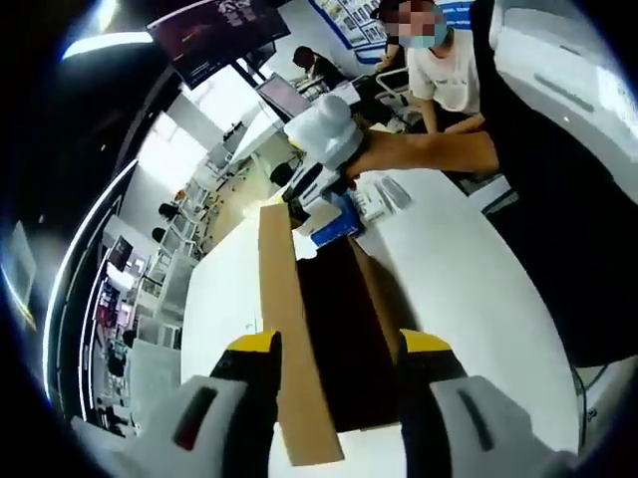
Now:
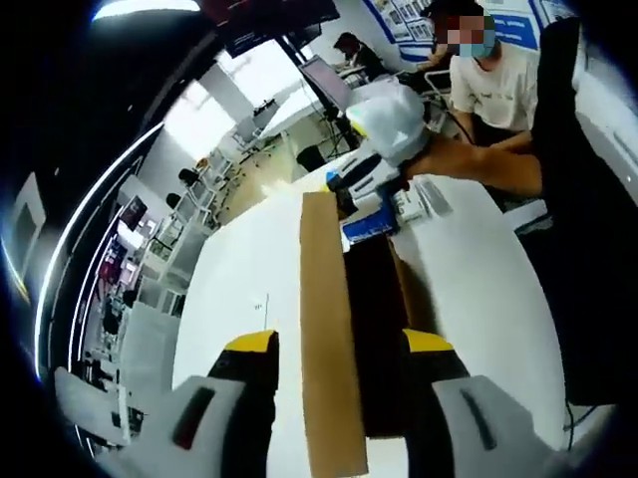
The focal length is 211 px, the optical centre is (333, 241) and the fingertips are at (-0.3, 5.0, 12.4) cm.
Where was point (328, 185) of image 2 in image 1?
[283, 197]
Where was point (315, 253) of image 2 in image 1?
[270, 263]
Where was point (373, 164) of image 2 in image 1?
[316, 172]
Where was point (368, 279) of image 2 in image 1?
[335, 280]
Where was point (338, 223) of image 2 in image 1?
[291, 231]
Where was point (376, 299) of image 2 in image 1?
[345, 298]
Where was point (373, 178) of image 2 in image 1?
[317, 184]
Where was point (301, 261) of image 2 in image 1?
[259, 273]
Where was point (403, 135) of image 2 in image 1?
[333, 141]
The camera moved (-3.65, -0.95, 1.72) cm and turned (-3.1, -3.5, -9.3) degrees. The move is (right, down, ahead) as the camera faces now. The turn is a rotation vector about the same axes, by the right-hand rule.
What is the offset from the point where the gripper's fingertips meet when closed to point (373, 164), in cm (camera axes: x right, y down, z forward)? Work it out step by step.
In image 1: (316, 172)
Lens distortion: too large to triangulate
Depth by eye ≈ 25.7 cm
Right of the camera ≈ 5.2 cm
Down from the camera ≈ -9.9 cm
From the fingertips = (right, down, depth) - fingertips = (5.2, -9.9, 25.7) - (-0.3, 5.0, 12.4) = (5.5, -14.9, 13.3) cm
Between the fingers? no
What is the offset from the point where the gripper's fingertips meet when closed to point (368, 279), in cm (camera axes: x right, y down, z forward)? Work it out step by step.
In image 1: (335, 280)
Lens distortion: small
Without the rotation = (335, 280) rotated by (3.1, 3.5, 9.3) degrees = (342, 269)
Disparity in x = 342 - 368 = -26 px
Pixels from centre = 342 - 333 = 9 px
Depth = (focal length × move right - pixels from centre × move ahead) / disparity = (211 × (-3.65) - 9 × 1.72) / (-26) = (-770.15 - 15.48) / (-26) = -785.63 / (-26) = 30.2 cm
Right of the camera ≈ 5.1 cm
Down from the camera ≈ 5.6 cm
From the fingertips = (right, down, depth) - fingertips = (5.1, 5.6, 30.2) - (-0.3, 5.0, 12.4) = (5.4, 0.6, 17.8) cm
Between the fingers? no
